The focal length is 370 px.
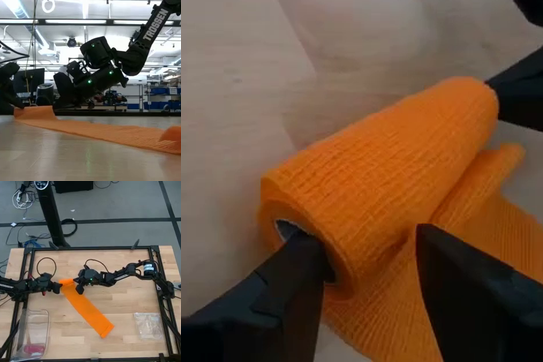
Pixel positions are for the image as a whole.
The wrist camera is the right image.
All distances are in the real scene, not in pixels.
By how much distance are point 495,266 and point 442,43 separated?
200 millimetres

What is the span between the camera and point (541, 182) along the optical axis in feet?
0.84

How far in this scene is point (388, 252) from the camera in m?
0.11

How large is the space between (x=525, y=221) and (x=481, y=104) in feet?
0.33

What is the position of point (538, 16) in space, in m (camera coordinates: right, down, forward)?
(0.099, -0.093, 0.215)

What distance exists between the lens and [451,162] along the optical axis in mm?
131

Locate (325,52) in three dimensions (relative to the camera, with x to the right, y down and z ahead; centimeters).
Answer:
(-1.7, -6.0, 17.3)

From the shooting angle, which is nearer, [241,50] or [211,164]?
[211,164]

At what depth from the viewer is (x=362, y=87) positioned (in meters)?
0.18

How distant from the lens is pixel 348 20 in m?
0.19

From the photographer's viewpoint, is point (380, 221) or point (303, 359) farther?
point (380, 221)

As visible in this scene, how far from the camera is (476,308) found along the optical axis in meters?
0.07

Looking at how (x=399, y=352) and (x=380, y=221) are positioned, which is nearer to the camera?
(x=380, y=221)

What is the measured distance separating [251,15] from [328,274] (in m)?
0.12

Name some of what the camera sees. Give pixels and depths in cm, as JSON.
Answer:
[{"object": "roll", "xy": [375, 191], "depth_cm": 10.7}]

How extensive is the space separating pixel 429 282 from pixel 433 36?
192 mm

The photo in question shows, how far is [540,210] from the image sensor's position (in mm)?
242

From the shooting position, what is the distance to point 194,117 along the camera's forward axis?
0.12m
